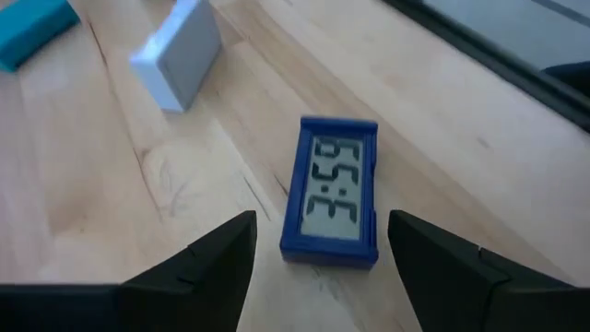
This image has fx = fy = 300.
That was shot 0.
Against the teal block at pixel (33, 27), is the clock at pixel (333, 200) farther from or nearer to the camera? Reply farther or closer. closer
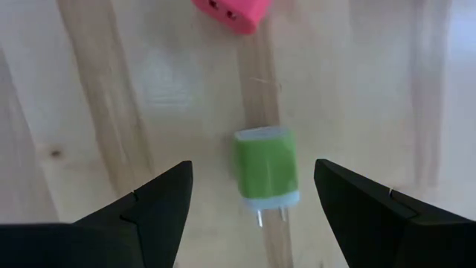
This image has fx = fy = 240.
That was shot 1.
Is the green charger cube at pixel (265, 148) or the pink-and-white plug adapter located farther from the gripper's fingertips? pink-and-white plug adapter
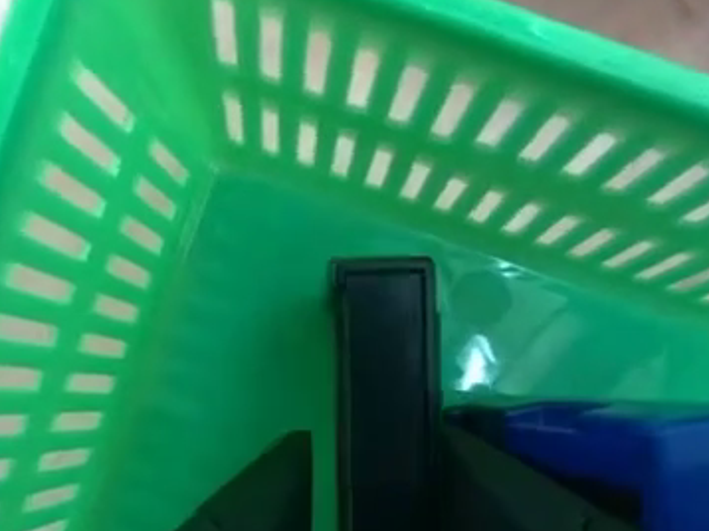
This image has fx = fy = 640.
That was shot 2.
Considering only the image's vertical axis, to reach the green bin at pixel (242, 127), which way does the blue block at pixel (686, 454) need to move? up
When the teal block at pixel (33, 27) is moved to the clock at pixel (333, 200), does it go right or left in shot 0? right
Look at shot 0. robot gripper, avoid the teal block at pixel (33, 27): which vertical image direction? down
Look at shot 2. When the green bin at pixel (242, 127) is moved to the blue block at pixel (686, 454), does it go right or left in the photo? right
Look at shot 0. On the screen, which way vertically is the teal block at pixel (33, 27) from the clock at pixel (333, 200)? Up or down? up
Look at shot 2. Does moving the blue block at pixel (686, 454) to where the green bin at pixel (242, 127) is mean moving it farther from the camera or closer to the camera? farther
